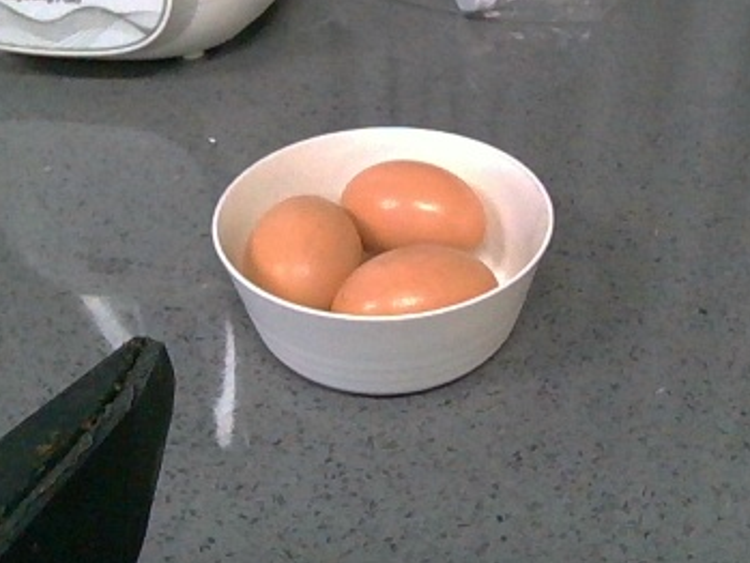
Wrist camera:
> the bowl at pixel <415, 351> vs the top egg at pixel <400, 203>, which is further away
Return JSON.
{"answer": "top egg"}
> i wonder if the bowl at pixel <415, 351> is wider than 200 millimeters
Return JSON.
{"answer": false}
